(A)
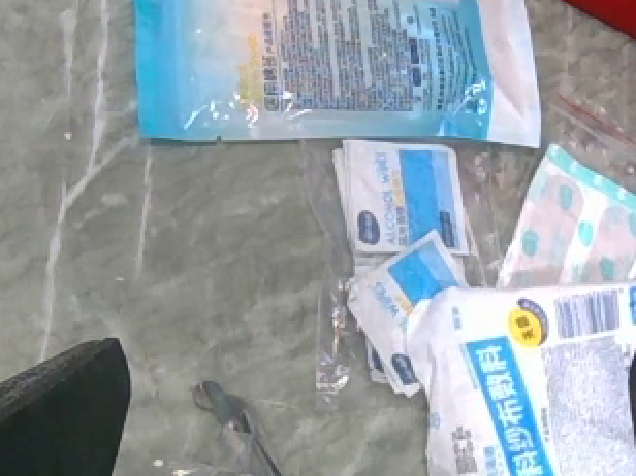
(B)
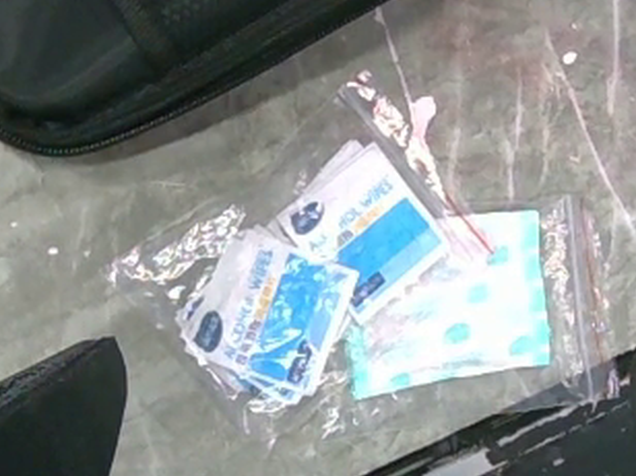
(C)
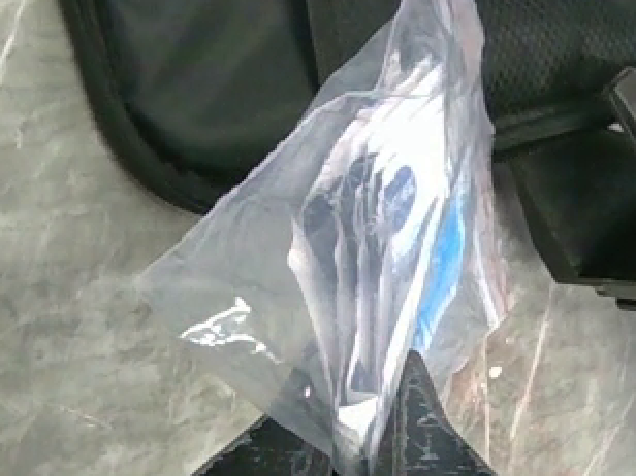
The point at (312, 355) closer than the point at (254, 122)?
yep
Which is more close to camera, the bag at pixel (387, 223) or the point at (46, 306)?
bag at pixel (387, 223)
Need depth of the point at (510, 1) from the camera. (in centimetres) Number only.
29.6
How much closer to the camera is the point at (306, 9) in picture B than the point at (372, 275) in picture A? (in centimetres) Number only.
6.1
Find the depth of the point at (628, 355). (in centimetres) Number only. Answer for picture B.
38.9
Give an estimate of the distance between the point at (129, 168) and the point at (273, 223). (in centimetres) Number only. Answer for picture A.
5.9
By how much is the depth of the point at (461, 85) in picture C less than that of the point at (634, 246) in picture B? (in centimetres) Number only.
22.8
